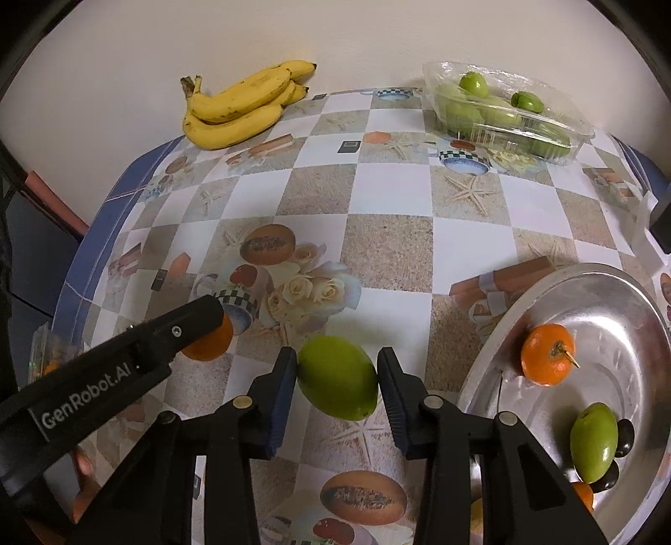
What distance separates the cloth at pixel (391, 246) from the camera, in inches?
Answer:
7.1 in
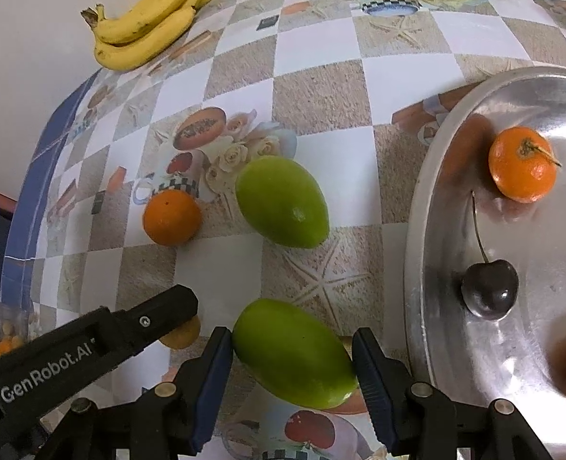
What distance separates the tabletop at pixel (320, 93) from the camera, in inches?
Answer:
7.2 in
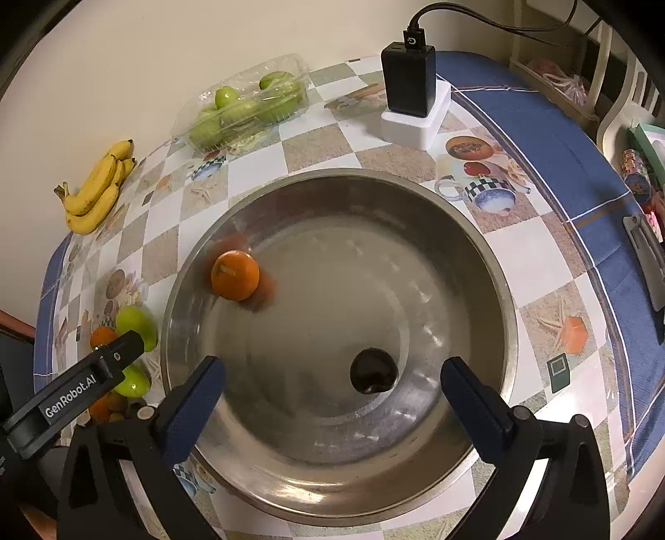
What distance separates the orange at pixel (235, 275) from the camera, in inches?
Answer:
6.6 in
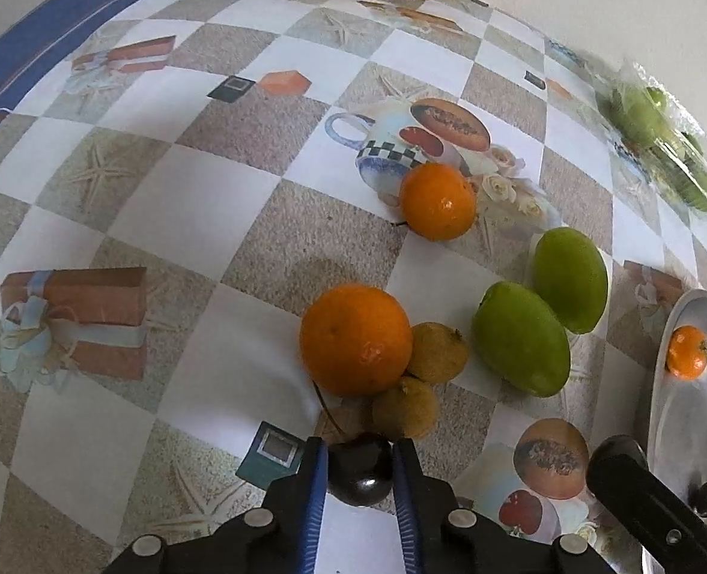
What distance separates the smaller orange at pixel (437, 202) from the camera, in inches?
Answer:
6.0 in
